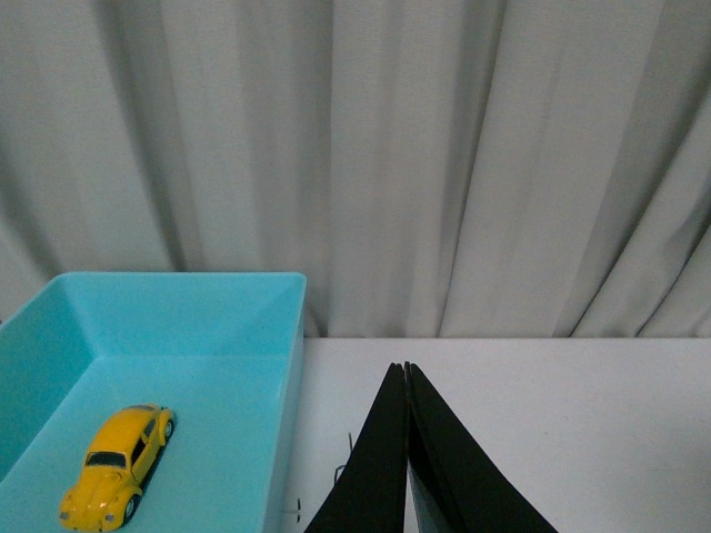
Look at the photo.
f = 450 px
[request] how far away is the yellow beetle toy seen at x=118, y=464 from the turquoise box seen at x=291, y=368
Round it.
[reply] 6 in
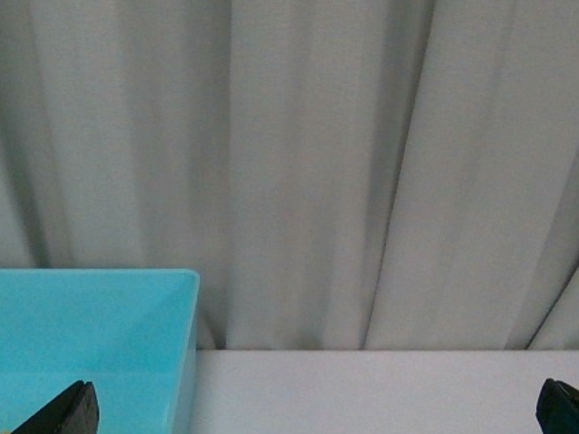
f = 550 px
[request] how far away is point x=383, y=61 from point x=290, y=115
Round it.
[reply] 3 in
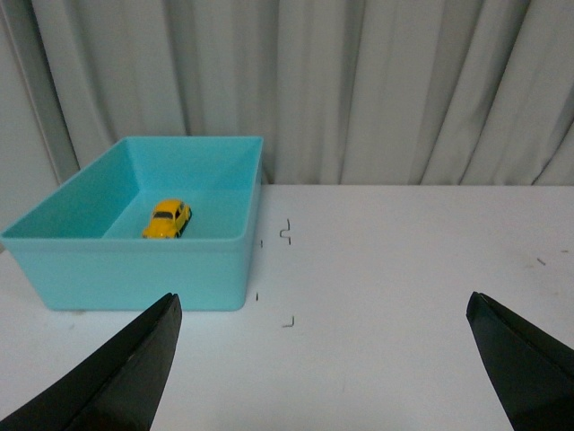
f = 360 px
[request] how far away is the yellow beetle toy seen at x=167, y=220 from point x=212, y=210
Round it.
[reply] 4 in
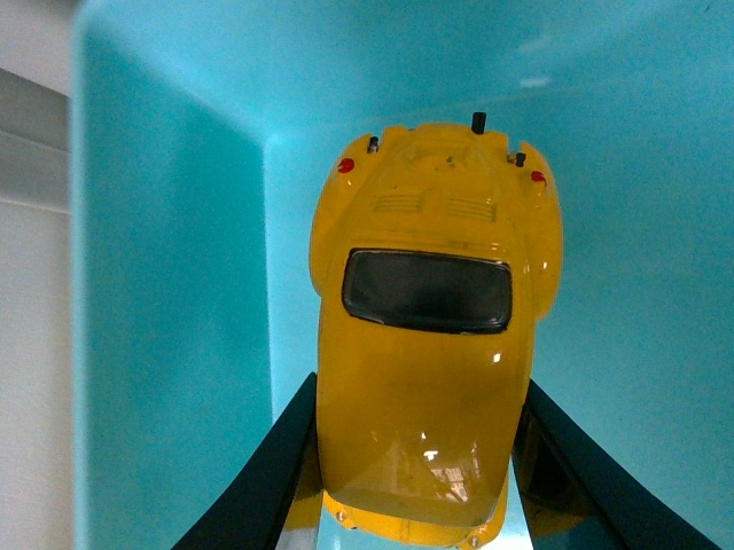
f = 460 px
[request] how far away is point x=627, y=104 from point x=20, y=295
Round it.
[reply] 13 in
